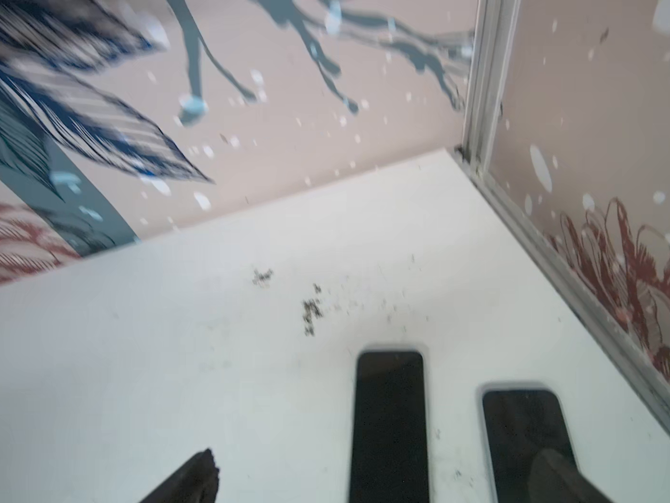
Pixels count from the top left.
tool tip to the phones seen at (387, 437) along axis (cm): 15.0
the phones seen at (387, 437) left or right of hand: right
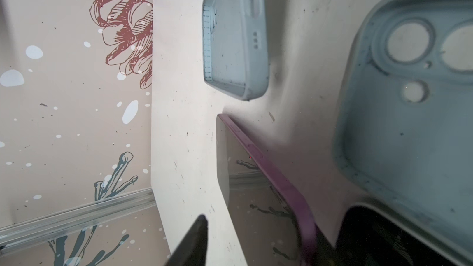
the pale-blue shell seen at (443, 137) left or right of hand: right
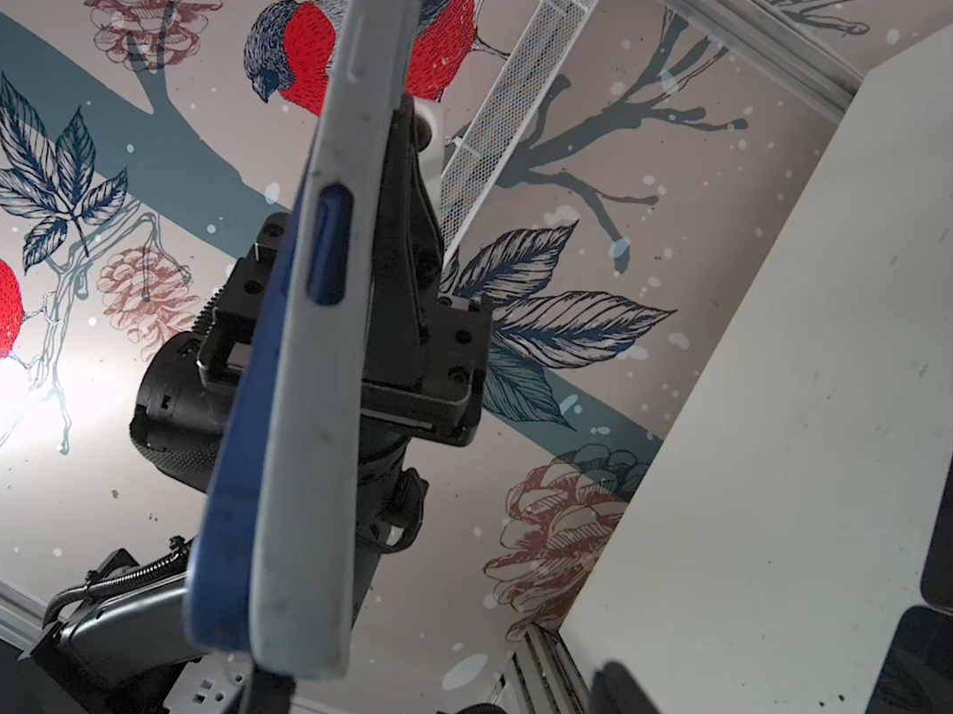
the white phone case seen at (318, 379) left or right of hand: left
